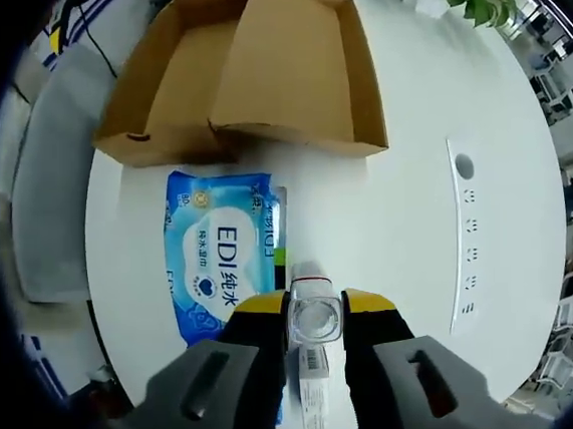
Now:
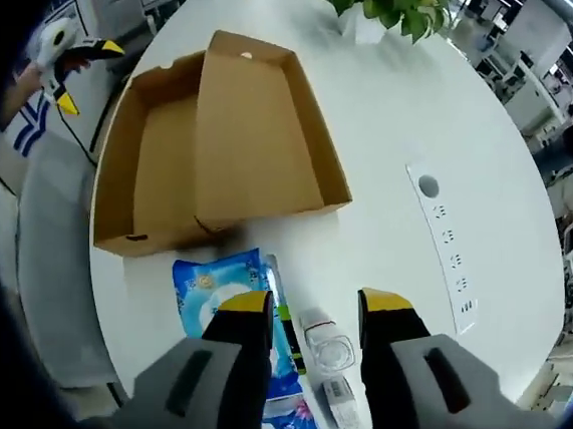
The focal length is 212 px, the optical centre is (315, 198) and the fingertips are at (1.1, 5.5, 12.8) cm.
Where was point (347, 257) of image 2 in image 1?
[365, 211]
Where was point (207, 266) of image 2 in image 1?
[206, 180]
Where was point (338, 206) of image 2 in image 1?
[369, 151]
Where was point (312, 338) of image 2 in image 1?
[297, 291]
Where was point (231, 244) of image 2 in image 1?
[241, 166]
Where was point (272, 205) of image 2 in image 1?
[298, 123]
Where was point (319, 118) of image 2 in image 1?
[368, 61]
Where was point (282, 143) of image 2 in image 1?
[323, 75]
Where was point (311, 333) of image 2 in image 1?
[298, 285]
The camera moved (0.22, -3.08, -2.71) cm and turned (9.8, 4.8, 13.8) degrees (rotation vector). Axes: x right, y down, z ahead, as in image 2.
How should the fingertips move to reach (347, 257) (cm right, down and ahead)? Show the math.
Match in image 1: (365, 211)
Lens distortion: too large to triangulate
Estimated depth ≈ 25.4 cm
Right of the camera ≈ 4.1 cm
Down from the camera ≈ 7.3 cm
From the fingertips = (right, down, depth) − fingertips = (4.1, 7.3, 25.4) − (1.1, 5.5, 12.8) = (3.0, 1.8, 12.6) cm
If I closed now, would that point be between the fingertips? no
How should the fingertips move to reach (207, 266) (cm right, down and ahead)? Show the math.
Match in image 1: (206, 180)
Lens distortion: too large to triangulate
Estimated depth ≈ 18.6 cm
Right of the camera ≈ -10.9 cm
Down from the camera ≈ 6.8 cm
From the fingertips = (right, down, depth) − fingertips = (-10.9, 6.8, 18.6) − (1.1, 5.5, 12.8) = (-12.0, 1.3, 5.8) cm
If I closed now, would that point be between the fingertips? no
